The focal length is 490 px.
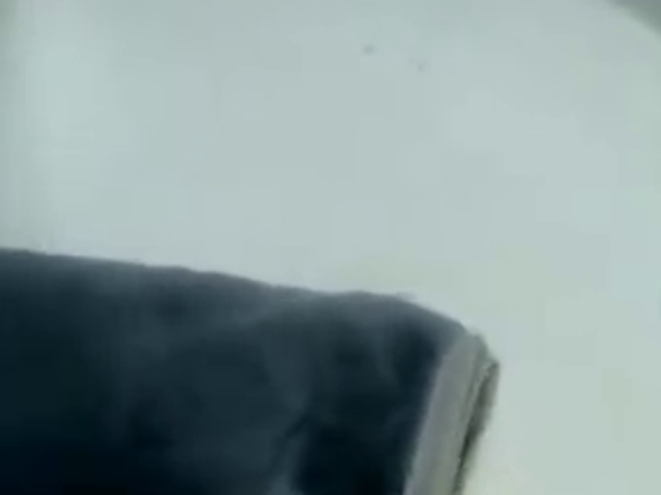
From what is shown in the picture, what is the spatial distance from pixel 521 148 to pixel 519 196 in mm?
44

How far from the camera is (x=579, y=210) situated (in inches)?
8.65

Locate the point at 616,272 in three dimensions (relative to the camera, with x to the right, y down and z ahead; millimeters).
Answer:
(129, 6, 196)

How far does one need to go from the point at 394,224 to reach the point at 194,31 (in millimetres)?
206

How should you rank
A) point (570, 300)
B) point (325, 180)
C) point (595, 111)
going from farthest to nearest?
point (595, 111)
point (325, 180)
point (570, 300)

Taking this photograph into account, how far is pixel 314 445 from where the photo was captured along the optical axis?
108mm

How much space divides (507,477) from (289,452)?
0.071 m

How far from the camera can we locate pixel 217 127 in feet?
0.727

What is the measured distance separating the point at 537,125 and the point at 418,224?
130 mm

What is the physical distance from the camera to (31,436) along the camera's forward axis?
10.8 cm

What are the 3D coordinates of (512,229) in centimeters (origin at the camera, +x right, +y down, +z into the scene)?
(7.8, -1.0, 20.2)

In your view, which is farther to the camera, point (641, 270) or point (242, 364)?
point (641, 270)

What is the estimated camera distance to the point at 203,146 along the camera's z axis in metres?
0.212

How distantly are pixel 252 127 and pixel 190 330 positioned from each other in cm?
12.2

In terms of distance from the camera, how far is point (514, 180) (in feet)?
0.739

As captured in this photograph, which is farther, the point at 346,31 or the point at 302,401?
the point at 346,31

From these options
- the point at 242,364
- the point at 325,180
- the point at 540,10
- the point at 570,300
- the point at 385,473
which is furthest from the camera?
the point at 540,10

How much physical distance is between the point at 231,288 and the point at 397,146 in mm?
119

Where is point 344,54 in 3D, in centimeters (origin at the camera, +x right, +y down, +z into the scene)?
(0.6, -12.1, 28.6)

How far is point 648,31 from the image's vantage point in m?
0.556

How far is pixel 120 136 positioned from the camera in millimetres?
213

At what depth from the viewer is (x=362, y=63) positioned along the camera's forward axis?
11.04 inches

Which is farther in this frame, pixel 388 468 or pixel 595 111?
pixel 595 111
